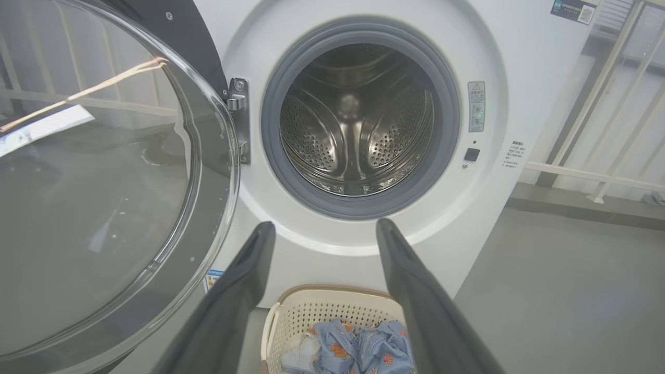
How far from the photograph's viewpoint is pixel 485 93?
1.270ft

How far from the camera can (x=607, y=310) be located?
2.484 feet

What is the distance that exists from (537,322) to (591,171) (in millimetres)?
924

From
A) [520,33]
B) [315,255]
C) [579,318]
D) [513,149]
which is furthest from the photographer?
[579,318]

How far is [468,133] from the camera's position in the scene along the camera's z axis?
420 mm

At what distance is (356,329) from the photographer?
583 mm

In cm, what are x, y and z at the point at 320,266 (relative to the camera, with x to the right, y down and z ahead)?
(-2.6, 16.2, 53.9)

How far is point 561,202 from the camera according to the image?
1.234 meters

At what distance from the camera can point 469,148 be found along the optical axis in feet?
1.421

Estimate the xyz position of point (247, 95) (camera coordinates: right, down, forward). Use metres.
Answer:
(-0.126, -0.136, 0.382)

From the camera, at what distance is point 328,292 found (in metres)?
0.558

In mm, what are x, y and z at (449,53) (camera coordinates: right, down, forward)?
(165, -188, 359)

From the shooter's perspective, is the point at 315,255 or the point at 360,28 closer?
the point at 360,28

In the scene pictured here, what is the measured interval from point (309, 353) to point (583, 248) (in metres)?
1.213

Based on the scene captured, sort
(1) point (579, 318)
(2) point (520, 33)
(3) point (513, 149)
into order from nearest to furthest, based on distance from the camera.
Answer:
(2) point (520, 33), (3) point (513, 149), (1) point (579, 318)

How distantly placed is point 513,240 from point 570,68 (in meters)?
0.880

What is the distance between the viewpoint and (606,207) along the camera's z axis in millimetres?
1168

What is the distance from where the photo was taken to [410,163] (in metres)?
0.482

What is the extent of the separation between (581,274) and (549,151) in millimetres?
588

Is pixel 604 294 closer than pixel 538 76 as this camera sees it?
No

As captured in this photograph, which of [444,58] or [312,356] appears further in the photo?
[312,356]

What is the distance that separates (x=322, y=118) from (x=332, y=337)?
1.730 feet

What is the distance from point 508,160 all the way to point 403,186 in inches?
6.90
